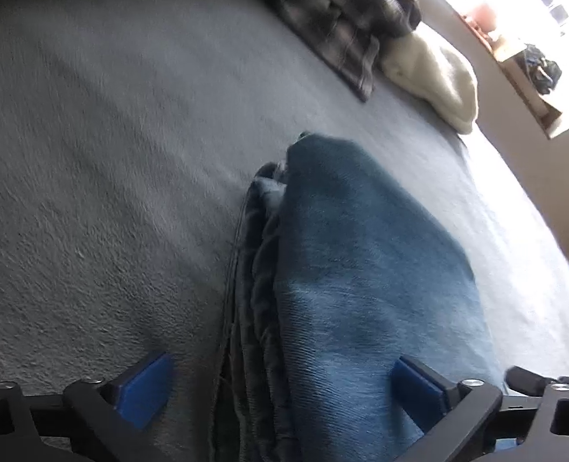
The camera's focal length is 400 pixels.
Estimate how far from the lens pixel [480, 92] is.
1.391 metres.
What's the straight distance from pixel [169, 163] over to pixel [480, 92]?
1.554 metres.
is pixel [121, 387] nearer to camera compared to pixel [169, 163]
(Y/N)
Y.
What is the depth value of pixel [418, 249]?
0.186 metres.
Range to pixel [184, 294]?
0.165 metres.
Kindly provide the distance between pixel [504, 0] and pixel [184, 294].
2.274 metres.
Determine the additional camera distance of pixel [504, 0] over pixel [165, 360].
1.501 metres.
